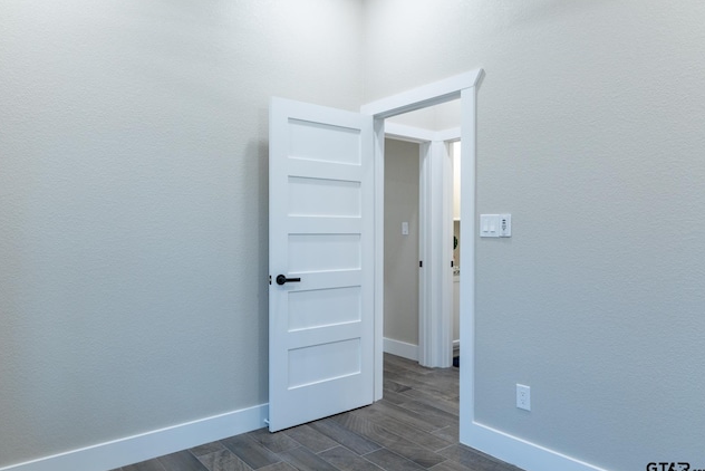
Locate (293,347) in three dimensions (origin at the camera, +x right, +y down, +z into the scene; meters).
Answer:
(-0.36, 0.69, 2.86)

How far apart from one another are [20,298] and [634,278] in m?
2.76

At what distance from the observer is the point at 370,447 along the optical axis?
2.62 metres

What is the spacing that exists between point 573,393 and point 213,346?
1.94 meters

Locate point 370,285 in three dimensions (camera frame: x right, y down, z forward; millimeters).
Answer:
(129, 347, 3259)

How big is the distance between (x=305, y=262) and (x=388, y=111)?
1193mm

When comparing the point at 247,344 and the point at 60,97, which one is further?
the point at 247,344

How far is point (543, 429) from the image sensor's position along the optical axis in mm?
2304

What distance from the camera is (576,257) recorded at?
2.19 m

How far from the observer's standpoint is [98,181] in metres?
2.36

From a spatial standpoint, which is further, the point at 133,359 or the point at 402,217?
the point at 402,217

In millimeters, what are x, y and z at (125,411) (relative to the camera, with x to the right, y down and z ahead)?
(-1191, 922, 2446)

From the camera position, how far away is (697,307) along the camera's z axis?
6.00 ft

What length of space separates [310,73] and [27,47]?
160 cm

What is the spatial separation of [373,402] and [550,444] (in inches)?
52.5

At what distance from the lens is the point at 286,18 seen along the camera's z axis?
304 centimetres

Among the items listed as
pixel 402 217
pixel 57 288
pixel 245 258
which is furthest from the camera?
pixel 402 217

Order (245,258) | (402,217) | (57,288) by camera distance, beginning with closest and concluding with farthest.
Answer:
(57,288), (245,258), (402,217)

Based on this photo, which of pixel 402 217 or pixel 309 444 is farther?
pixel 402 217

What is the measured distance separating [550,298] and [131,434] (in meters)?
2.27

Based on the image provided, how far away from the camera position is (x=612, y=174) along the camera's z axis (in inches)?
81.3

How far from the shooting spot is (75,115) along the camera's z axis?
230cm

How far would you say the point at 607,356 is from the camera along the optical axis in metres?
2.08
